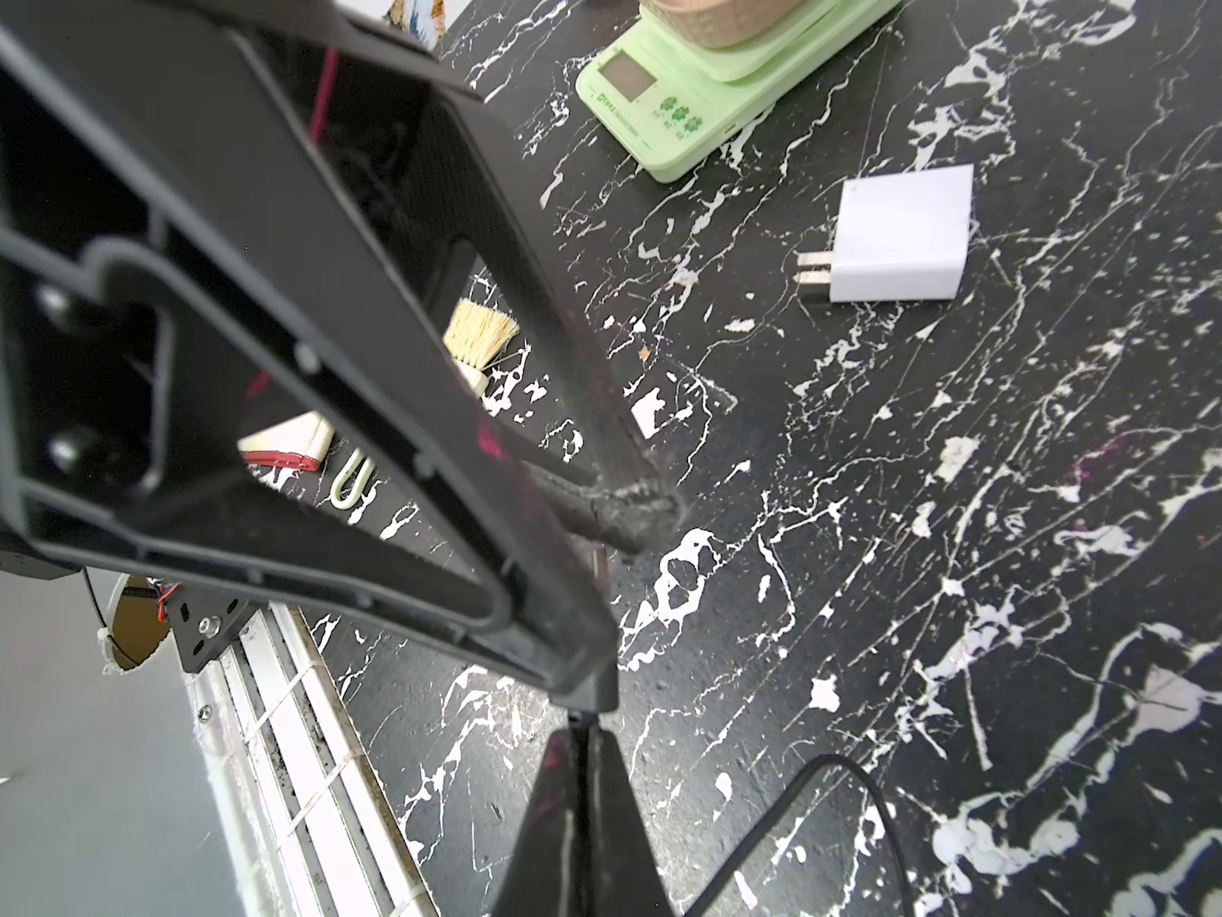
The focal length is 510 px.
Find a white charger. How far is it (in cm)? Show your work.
Position in the image: (903, 227)
Edge pixels: (883, 176), (886, 300)
Size in pixels = √((886 − 883)² + (300 − 176)²) = 124 px
Actual size ≈ 5.3 cm
Distance = focal length × actual size / size in pixels = 510 × 5.3 / 124 = 21.8 cm
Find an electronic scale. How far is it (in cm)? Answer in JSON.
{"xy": [674, 97], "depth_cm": 32.3}
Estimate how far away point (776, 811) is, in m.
0.193
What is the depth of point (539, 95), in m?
0.422
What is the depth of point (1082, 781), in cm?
16.3
